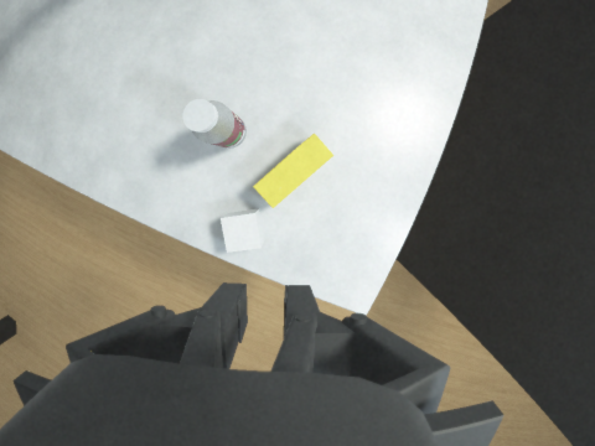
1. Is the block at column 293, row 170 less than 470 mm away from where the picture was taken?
yes
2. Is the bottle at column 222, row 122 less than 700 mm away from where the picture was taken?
yes
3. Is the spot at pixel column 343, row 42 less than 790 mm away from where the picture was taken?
yes
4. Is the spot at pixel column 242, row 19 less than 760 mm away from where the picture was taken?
yes
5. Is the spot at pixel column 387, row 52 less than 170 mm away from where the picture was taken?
no
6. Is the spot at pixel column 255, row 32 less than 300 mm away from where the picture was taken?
no
